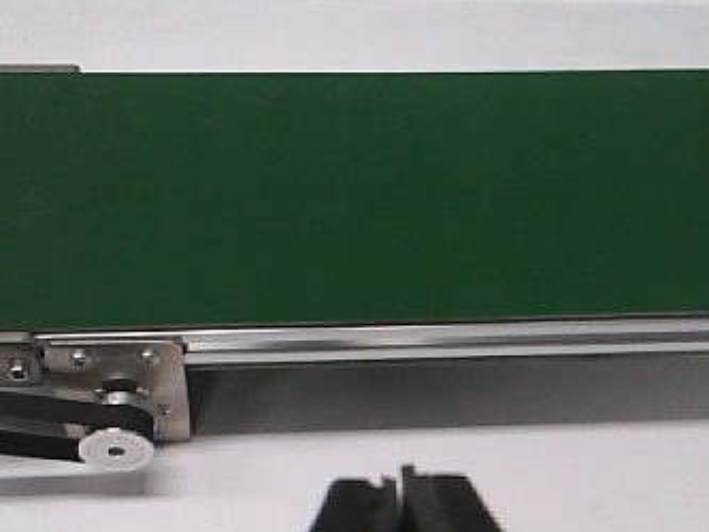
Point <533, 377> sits 461 mm from the camera.
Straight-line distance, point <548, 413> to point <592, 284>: 73 mm.
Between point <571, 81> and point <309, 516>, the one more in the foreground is point <309, 516>.
